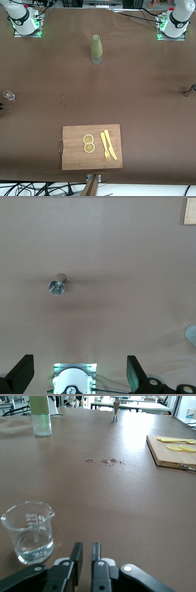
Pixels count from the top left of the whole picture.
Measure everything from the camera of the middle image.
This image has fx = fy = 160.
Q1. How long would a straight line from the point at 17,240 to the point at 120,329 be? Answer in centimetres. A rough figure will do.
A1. 52

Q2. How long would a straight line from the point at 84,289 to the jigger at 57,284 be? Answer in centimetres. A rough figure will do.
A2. 14

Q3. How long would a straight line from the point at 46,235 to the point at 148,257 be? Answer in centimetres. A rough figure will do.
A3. 37

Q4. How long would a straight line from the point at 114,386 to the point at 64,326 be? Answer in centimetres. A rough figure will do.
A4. 43

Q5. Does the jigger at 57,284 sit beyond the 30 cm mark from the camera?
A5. Yes.

